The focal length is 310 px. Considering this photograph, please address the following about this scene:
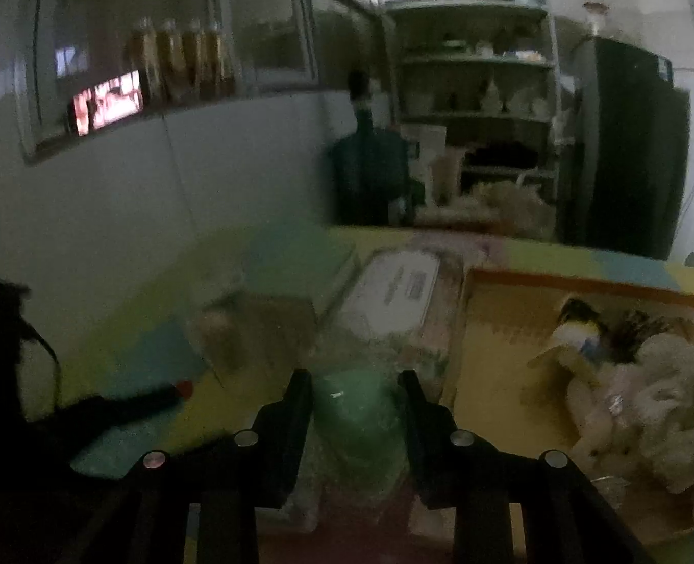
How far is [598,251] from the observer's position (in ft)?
1.069

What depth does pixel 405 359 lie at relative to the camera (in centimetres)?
16.1

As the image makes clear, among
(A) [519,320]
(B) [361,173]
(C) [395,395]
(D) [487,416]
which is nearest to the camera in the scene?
(C) [395,395]

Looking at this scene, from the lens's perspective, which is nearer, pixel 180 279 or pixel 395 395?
pixel 395 395

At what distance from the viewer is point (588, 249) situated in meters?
0.336

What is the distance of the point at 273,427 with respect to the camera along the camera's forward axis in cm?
7.8

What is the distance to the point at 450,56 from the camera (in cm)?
140.0

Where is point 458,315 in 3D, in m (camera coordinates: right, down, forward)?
(0.078, 0.023, 0.209)

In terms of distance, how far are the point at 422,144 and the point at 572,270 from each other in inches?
41.57

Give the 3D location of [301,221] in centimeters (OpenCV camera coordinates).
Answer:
(-13.1, -17.6, 89.2)

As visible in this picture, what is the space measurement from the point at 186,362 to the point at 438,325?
231 millimetres

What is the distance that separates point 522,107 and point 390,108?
798 millimetres

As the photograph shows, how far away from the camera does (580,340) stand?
0.512 feet

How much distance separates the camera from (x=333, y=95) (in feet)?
3.291

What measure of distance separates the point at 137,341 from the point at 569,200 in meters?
2.216

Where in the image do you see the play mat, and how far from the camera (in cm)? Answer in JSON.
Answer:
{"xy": [133, 349], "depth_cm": 29.7}

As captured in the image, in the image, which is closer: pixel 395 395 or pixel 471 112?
pixel 395 395

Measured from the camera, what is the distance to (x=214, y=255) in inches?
19.29
